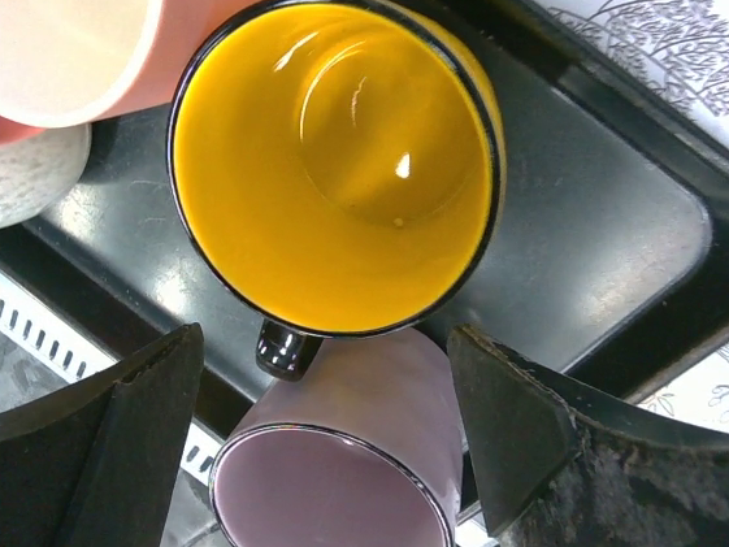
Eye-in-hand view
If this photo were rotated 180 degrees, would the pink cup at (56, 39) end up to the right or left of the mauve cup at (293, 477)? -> right
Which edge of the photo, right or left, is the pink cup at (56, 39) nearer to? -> left
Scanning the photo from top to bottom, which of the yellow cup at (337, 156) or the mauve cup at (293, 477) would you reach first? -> the yellow cup
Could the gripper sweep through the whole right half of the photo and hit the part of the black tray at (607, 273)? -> yes
